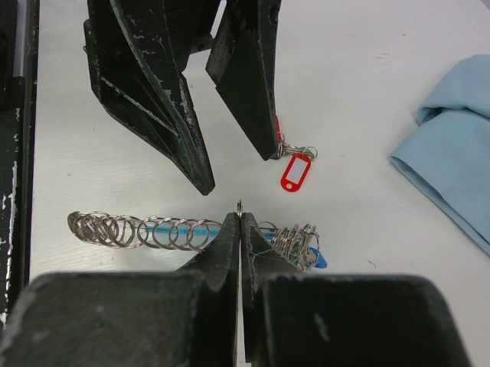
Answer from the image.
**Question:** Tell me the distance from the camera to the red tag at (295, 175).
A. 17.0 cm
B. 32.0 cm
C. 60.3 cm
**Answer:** B.

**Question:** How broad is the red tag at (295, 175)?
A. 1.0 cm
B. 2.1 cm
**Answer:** B.

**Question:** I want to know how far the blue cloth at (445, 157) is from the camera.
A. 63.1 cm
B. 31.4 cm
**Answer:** B.

